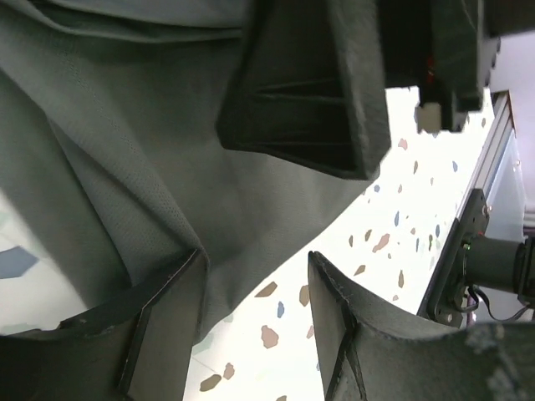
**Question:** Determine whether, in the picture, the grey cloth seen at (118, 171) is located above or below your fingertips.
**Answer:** Above

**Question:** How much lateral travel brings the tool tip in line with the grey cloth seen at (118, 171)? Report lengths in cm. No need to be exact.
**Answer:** Left 5 centimetres

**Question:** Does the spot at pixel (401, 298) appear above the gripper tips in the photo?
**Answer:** No

